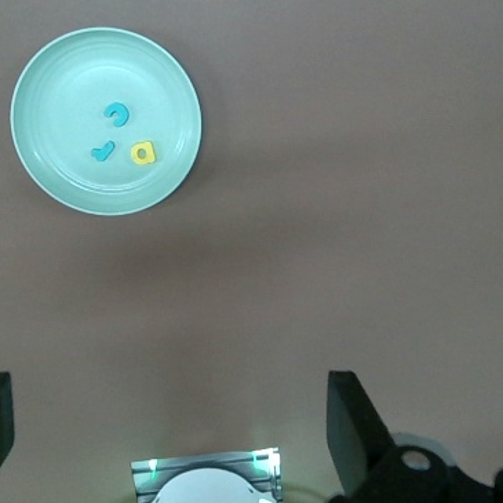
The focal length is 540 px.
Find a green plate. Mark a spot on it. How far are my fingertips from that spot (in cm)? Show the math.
Where the fingertips would meet: pixel (171, 383), depth ≈ 16.4 cm
Green plate: pixel (105, 102), depth ≈ 56.9 cm
Ahead = object depth - fingertip depth = 56.9 - 16.4 = 40.5 cm
Right of the fingertips ≈ -9.6 cm
Down from the fingertips ≈ -14.6 cm
Total distance = √(ahead² + right² + down²) = √(40.5² + (-9.6)² + (-14.6)²) = 44.1 cm
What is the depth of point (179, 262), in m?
0.627
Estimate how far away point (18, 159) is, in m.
0.590
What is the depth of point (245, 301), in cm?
64.2
